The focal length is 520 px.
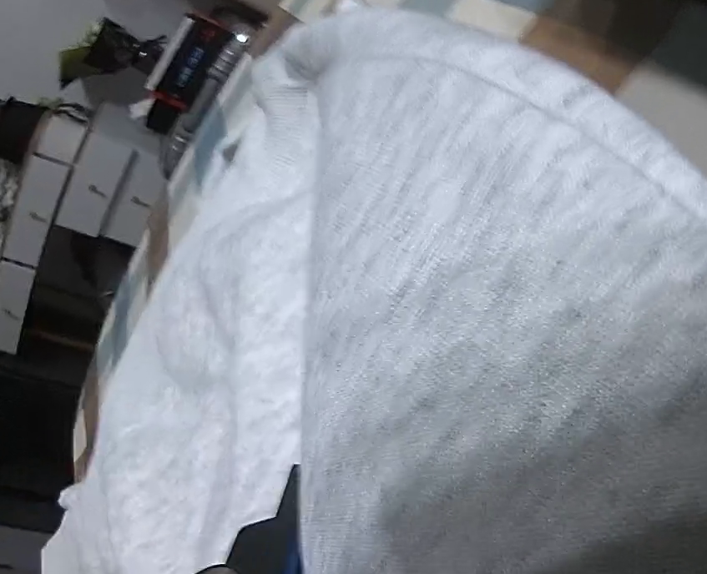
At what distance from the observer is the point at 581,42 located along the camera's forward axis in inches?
6.58

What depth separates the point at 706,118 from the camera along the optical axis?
11.9cm

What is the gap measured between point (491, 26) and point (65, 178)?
1.57 m

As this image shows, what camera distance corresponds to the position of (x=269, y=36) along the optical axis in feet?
1.64

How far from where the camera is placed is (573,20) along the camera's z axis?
0.569 ft

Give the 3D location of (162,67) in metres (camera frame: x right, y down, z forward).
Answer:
(-0.489, -0.568, 1.180)

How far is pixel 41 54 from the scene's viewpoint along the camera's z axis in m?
1.50

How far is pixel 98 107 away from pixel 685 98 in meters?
1.79

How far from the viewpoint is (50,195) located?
142.6 cm

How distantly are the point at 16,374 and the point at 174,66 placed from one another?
1.28 metres

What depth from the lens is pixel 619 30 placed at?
153mm

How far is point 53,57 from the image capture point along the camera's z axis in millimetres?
1532

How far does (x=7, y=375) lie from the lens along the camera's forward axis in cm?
162.7

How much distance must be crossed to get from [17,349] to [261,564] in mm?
1955

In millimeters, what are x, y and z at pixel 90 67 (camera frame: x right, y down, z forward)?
(-865, -740, 1442)

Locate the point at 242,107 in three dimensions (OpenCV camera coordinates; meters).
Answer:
(-0.109, -0.177, 0.478)
